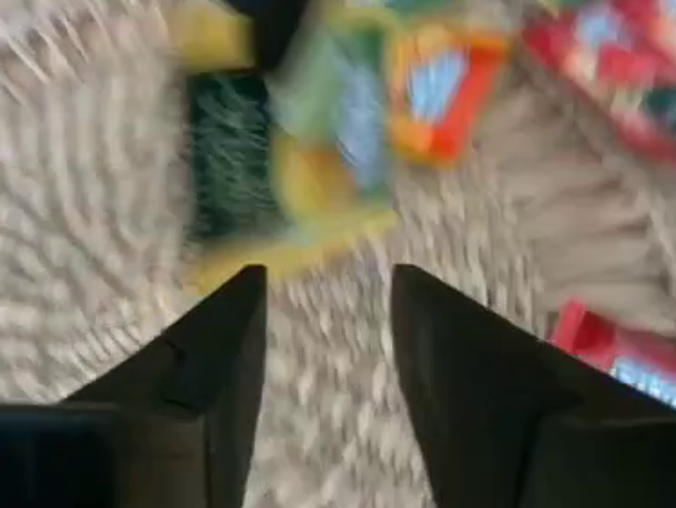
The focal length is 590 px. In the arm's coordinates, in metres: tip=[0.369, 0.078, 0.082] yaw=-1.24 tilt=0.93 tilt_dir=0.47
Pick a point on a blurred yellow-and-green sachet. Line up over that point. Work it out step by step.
Blurred yellow-and-green sachet: at (266, 161)
Going straight down, the gripper lands at: (356, 393)
Gap right in the image ≈ -0.027 m
Gap up in the image ≈ 0.084 m
Image right, in the arm's axes = (cos(yaw), sin(yaw)) = (cos(-1.24), sin(-1.24)) = (0.325, -0.946)
Image up, in the arm's axes = (-sin(yaw), cos(yaw)) = (0.946, 0.325)
Move = gap right * image right + gap up * image up = -0.027 * (0.325, -0.946) + 0.084 * (0.946, 0.325) = (0.071, 0.053) m
Goal = tip + move = (0.369, 0.078) + (0.071, 0.053) = (0.440, 0.131) m
Length of the move = sqrt(0.071^2 + 0.053^2) = 0.089 m
Lined up already (within 0.02 m)? 0.089 >= 0.02, so no
